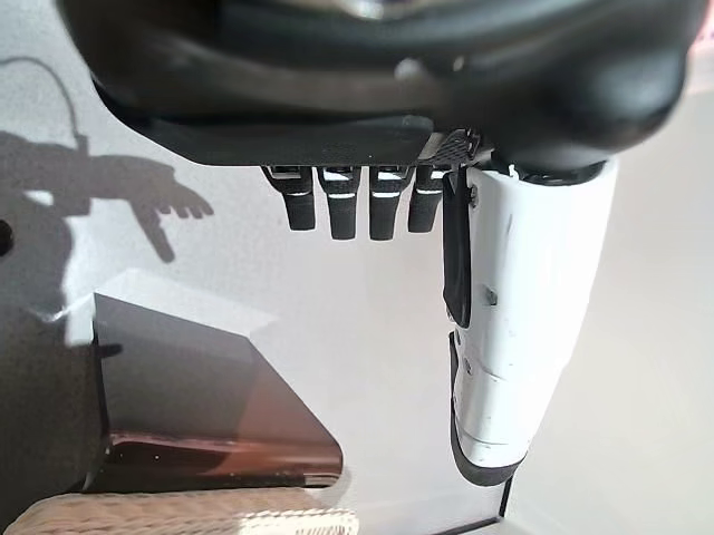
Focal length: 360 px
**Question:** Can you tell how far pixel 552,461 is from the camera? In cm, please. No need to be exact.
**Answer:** About 144 cm.

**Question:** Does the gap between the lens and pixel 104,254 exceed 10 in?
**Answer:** yes

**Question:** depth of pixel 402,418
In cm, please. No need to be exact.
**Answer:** Pixel 402,418 sits about 109 cm away.

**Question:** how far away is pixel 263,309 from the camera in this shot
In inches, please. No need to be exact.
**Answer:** It's roughly 30 in from the lens.

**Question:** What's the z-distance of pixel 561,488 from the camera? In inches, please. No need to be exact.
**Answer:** Close to 55 in.

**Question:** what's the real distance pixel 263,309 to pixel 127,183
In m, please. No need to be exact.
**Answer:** Approximately 0.34 m.

